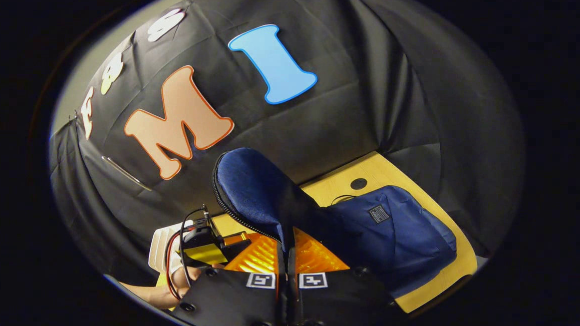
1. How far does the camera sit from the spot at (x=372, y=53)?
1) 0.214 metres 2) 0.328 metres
2
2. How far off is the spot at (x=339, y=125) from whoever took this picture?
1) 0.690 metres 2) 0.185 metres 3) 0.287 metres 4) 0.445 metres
4
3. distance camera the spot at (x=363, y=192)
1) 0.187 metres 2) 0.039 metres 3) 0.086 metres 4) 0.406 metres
4
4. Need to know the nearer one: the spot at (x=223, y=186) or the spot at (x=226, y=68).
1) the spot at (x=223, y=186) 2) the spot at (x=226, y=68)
1
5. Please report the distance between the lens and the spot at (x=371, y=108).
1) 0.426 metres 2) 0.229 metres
1
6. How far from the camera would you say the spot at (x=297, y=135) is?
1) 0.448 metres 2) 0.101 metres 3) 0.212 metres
1
